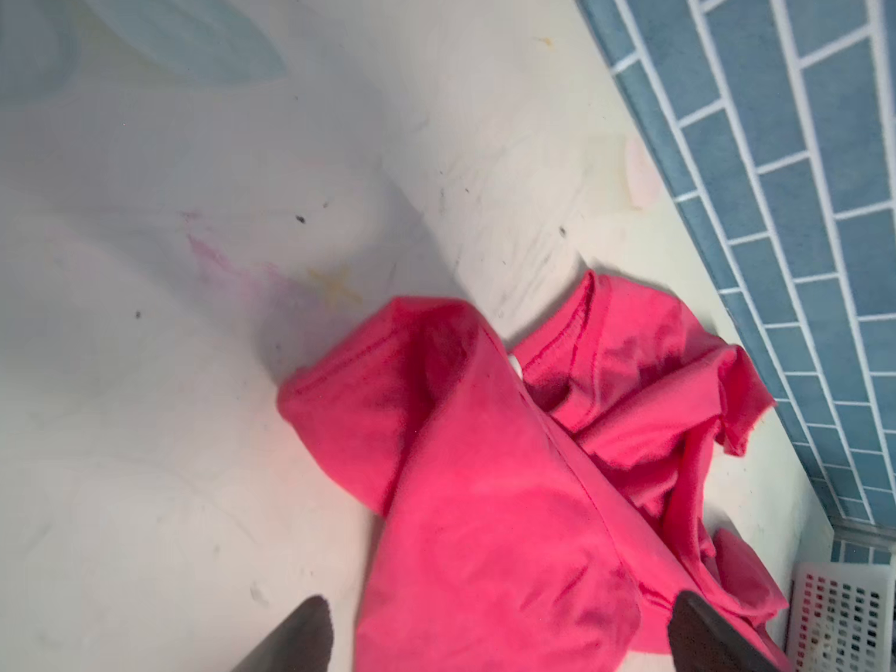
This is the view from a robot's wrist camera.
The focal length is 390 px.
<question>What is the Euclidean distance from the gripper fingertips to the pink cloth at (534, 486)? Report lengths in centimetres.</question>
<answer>10.7 cm from the fingertips.</answer>
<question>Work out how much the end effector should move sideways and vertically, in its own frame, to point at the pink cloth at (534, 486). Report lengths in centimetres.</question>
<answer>The gripper should go 2.0 cm to the right and 4.6 cm down.</answer>
